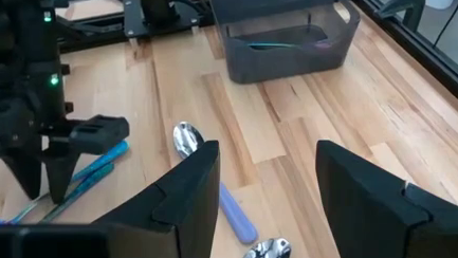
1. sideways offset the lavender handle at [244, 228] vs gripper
left 0.7 centimetres
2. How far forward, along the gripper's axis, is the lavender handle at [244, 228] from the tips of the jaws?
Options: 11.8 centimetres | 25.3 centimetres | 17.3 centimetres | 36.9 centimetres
17.3 centimetres
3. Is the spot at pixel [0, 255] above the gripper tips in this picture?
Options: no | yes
no
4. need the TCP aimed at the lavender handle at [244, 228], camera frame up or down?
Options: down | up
down
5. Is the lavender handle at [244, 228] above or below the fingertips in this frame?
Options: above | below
below
